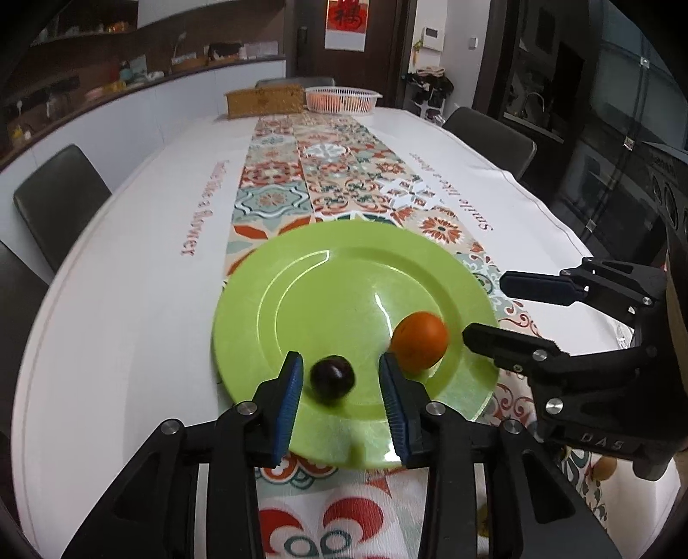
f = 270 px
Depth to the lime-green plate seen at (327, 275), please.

About 22.7 cm from the camera.

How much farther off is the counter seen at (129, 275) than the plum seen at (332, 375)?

The gap is 7.7 cm.

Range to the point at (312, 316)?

It's roughly 20.0 cm from the lens.

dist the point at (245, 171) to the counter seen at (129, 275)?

approx 25.2 cm

